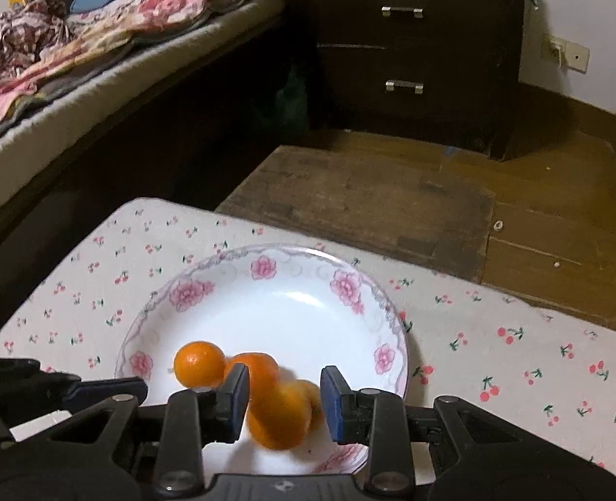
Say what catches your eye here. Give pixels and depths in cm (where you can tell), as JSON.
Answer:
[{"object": "bed", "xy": [12, 78]}, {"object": "dark drawer chest", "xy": [406, 44], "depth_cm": 73.7}]

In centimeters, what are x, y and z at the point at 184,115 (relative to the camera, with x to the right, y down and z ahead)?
(-20.3, -23.3, 55.9)

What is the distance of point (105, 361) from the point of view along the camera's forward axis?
0.815ft

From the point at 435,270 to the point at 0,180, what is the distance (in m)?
0.45

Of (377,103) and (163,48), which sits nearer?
(163,48)

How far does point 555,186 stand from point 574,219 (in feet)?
0.41

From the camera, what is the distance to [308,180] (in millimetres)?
405

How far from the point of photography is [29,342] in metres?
0.26

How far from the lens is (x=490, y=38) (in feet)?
2.09

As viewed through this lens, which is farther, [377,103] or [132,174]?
[377,103]

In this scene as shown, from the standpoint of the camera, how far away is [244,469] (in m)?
0.18

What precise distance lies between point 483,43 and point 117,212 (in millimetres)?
805

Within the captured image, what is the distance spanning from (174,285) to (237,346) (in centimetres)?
6.6

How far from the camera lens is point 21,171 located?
31.1 cm

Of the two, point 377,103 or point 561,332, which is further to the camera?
point 377,103

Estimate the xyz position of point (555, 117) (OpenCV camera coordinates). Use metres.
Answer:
(0.859, -0.481, 0.980)

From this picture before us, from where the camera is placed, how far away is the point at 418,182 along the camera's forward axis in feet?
1.26

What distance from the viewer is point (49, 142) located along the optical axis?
33.8 cm
